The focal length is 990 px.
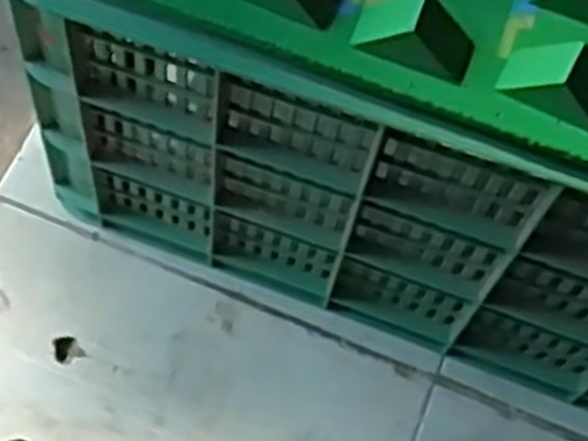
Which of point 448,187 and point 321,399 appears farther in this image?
point 321,399

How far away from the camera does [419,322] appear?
788mm

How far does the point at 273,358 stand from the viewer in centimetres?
78.9

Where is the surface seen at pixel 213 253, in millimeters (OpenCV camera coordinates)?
(-66, 26, 797)

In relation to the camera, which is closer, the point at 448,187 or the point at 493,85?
the point at 493,85

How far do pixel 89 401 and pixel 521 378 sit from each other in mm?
336

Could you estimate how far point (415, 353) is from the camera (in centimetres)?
80.0

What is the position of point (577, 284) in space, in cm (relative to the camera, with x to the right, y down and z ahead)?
(17.9, 4.0, 66.2)

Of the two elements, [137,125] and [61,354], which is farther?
[61,354]

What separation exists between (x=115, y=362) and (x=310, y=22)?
356mm

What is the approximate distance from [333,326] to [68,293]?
0.707ft

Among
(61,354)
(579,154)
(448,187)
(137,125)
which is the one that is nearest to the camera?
(579,154)

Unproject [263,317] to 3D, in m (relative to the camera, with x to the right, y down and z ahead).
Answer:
(-0.025, 0.078, 0.805)

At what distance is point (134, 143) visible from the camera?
699mm

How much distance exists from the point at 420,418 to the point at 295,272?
0.476ft

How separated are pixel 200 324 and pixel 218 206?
123 mm

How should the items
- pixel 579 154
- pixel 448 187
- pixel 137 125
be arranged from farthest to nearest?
pixel 137 125 → pixel 448 187 → pixel 579 154

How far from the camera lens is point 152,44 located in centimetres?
57.0

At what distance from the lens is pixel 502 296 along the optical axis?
710mm

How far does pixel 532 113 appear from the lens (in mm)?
531

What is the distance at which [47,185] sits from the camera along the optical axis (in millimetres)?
833

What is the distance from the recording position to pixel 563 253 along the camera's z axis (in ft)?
2.014

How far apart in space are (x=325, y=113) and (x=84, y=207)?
31.0cm
